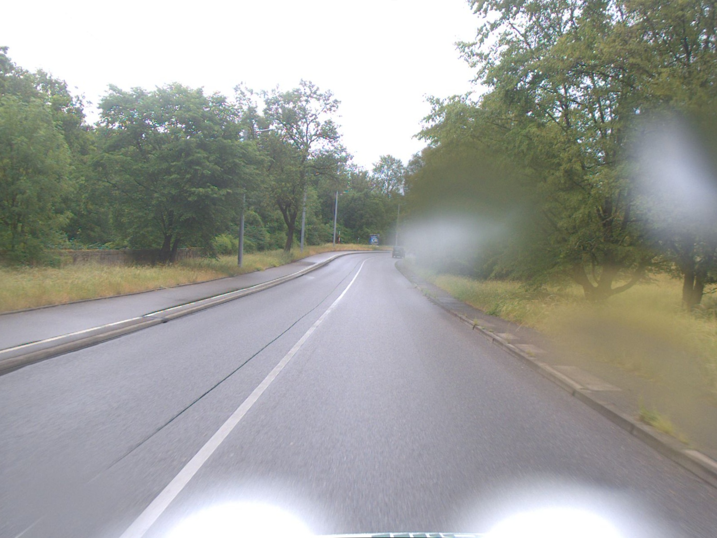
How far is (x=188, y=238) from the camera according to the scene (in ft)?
128

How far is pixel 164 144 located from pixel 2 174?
1491cm

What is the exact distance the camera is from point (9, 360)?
1045 centimetres

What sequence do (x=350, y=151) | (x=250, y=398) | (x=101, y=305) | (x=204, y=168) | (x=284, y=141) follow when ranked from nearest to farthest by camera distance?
(x=250, y=398) < (x=101, y=305) < (x=204, y=168) < (x=284, y=141) < (x=350, y=151)

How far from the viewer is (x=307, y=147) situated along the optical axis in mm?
67920

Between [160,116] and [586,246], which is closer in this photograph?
[586,246]

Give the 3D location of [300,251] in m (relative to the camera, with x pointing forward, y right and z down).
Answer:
(77.99, -6.22, -1.76)

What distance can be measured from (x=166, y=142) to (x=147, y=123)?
3.36 m

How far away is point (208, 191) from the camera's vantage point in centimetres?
3722

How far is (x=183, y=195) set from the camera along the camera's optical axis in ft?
128

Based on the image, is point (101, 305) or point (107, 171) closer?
point (101, 305)

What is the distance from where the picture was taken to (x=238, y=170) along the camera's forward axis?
39.4 meters

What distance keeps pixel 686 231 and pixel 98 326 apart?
15.3 meters

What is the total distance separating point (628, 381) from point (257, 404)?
4.80m

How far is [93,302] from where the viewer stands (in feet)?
65.5

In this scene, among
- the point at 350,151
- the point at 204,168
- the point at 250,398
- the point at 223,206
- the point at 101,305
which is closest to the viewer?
the point at 250,398

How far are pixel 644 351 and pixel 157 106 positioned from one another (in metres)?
34.9

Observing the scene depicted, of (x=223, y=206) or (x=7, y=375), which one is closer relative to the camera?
(x=7, y=375)

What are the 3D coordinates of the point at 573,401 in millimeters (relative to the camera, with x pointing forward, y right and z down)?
(8406, 2531, 1480)

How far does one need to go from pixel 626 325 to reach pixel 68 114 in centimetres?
7760

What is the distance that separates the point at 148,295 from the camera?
24.2 metres

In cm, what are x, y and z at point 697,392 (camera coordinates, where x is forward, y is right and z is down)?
(834, 399, 138)

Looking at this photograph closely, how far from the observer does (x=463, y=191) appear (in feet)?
88.9
